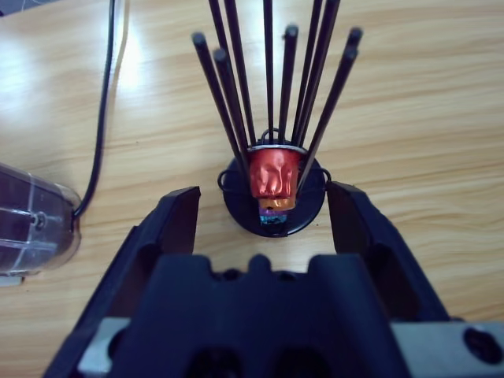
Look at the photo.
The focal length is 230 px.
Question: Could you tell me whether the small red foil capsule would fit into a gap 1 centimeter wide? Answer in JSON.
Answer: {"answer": false}

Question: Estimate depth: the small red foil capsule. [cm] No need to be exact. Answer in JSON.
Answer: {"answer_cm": 13}

